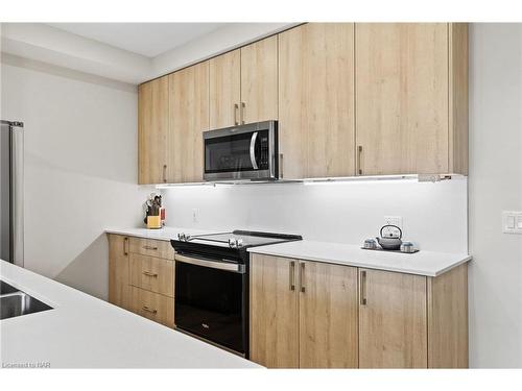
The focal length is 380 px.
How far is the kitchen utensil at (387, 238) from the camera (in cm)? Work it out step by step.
Endpoints: (389, 224), (389, 250)
True size ~ 16.1 cm
Size in the image = 250 - 224 = 26 px
Distance = focal length * true size / size in the image = 380 * 16.1 / 26 = 235.3 cm
